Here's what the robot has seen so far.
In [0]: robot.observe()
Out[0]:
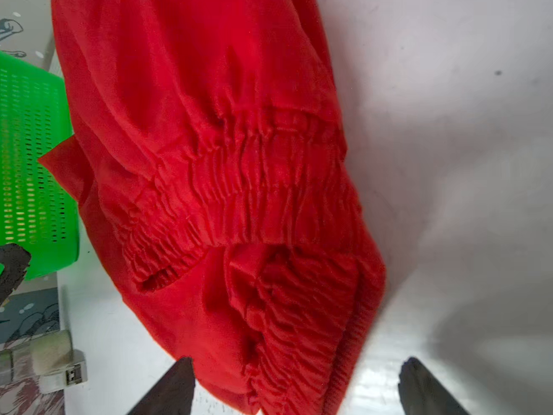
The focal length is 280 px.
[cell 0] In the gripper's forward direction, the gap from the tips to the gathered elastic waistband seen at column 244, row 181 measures 3.9 centimetres.
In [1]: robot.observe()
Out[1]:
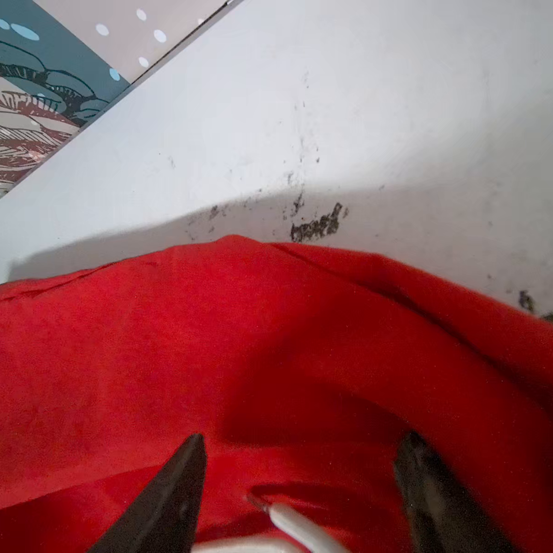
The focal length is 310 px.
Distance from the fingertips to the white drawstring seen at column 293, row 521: 3.0 centimetres.
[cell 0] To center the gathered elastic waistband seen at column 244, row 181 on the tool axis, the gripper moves 1.8 centimetres to the left and 4.8 centimetres up.
